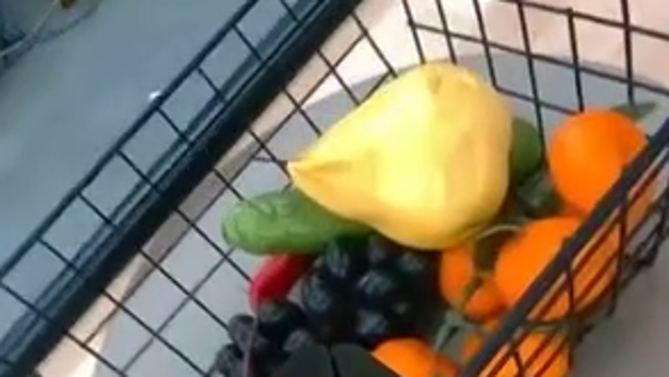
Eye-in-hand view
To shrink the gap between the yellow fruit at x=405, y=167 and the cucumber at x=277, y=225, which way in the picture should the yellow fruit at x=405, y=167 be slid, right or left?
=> Left.
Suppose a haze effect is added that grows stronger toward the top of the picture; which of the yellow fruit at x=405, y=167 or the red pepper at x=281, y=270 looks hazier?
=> The yellow fruit.
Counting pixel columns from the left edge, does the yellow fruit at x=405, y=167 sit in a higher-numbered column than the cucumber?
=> Yes.
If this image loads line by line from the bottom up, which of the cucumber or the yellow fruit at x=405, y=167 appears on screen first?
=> The cucumber.
